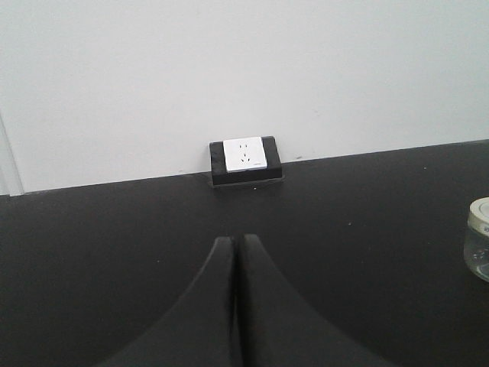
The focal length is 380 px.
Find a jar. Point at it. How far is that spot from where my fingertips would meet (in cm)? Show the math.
Where the fingertips would meet: at (237, 261), depth ≈ 12.0 cm
Jar: at (476, 246), depth ≈ 42.1 cm
Forward = object depth − fingertip depth = 42.1 − 12.0 = 30.1 cm
Right of the fingertips ≈ 26.3 cm
Down from the fingertips ≈ 5.8 cm
Straight-line distance = √(forward² + right² + down²) = √(30.1² + 26.3² + 5.8²) = 40.4 cm
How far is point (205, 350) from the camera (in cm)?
6.2
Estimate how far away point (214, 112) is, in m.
0.811
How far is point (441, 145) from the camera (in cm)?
86.6
